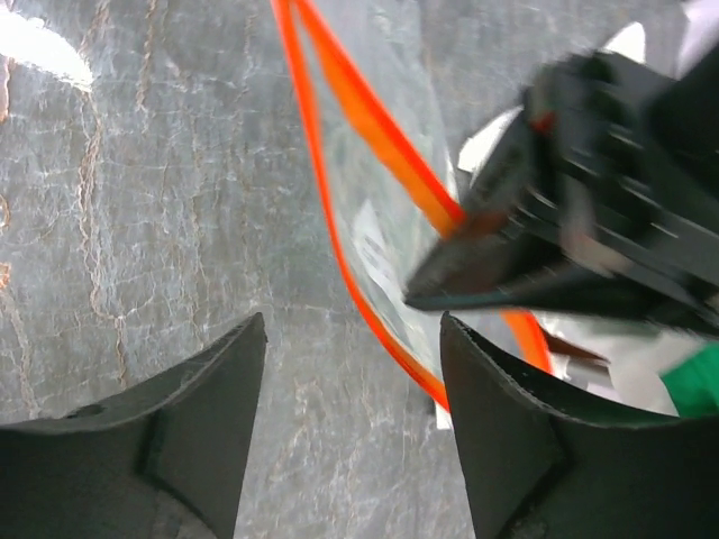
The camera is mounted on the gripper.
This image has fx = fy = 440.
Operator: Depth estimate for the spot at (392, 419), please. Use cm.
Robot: Close to 40.9 cm.
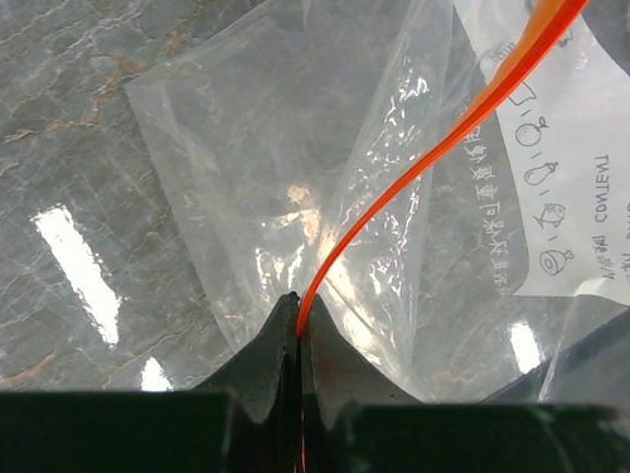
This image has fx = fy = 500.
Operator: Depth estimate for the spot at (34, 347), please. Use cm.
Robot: Close to 27.0 cm.
